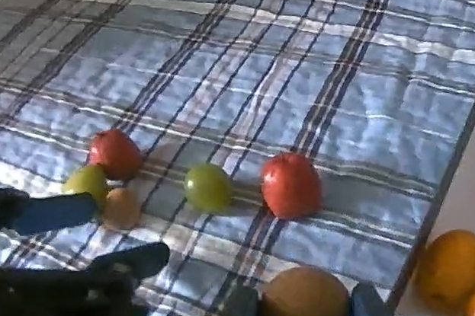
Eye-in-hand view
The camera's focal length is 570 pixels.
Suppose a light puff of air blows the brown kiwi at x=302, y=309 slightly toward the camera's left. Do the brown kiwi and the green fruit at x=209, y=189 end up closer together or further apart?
closer together
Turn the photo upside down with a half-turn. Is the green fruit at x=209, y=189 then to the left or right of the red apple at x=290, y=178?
right
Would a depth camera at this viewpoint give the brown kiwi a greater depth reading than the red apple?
no
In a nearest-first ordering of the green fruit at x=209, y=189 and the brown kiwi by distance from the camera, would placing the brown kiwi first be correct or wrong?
correct
